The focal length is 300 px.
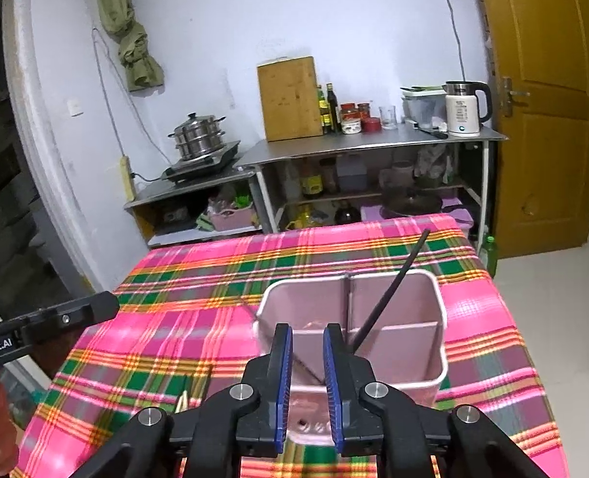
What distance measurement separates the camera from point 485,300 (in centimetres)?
35.1

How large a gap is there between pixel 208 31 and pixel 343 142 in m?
1.045

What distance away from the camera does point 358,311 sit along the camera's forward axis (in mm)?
266

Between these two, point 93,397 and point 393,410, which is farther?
point 93,397

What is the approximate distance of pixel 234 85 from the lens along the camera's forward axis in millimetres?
1507

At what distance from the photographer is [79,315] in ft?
0.466

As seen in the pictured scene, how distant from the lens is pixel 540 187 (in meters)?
1.146

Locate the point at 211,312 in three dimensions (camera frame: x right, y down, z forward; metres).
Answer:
(-0.138, 0.120, 0.471)

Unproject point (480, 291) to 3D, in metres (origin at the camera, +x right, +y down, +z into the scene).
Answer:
(0.270, 0.073, 0.369)

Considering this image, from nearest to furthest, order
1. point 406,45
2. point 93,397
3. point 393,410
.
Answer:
point 393,410, point 93,397, point 406,45

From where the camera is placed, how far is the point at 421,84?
4.424 ft

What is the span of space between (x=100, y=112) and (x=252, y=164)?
873 mm

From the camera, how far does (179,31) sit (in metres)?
1.347

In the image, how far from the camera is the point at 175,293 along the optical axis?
0.545 meters

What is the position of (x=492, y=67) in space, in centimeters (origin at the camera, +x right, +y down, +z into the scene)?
(109.3, -100.1, 120.2)

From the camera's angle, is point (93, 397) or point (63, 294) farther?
point (63, 294)

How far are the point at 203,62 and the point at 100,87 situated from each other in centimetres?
59.7

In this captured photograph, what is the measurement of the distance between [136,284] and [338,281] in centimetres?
53.4

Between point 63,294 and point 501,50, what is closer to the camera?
point 501,50

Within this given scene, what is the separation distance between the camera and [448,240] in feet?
1.661

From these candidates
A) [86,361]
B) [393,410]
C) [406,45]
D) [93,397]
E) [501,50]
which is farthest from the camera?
[406,45]

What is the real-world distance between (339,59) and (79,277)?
210.8cm

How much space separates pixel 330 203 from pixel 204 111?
92.4 centimetres
